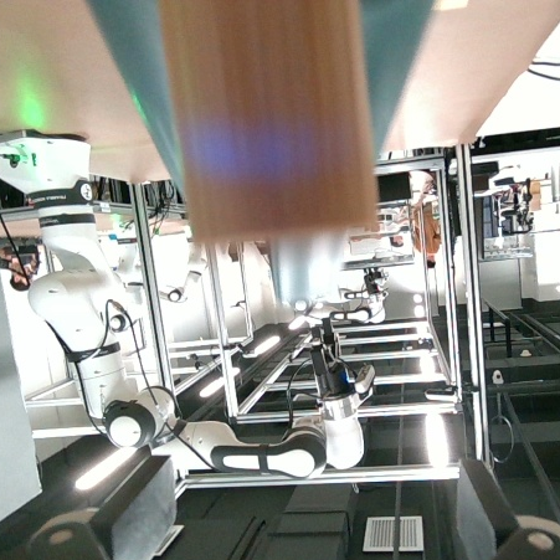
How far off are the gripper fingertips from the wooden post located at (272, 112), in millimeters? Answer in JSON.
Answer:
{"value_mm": 120}
